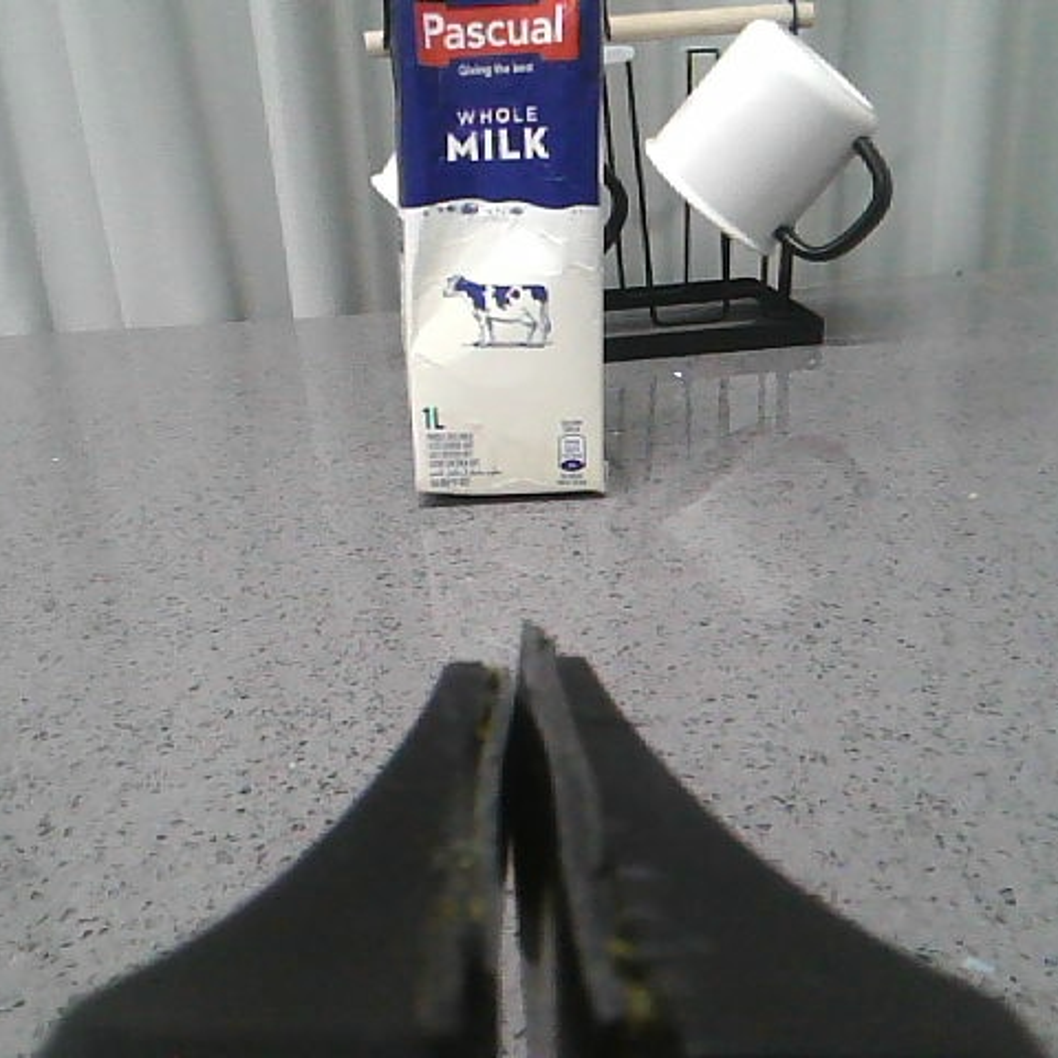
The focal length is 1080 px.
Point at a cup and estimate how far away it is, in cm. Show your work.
Location: (770, 122)
Endpoints: (702, 84), (871, 229)
Apparent size = sqrt((871 - 702)^2 + (229 - 84)^2) = 223 px
Actual size: about 11.4 cm
Distance = focal length * actual size / apparent size = 1080 * 11.4 / 223 = 55.2 cm
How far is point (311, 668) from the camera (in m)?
0.315
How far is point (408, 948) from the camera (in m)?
0.064
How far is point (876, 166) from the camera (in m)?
0.549
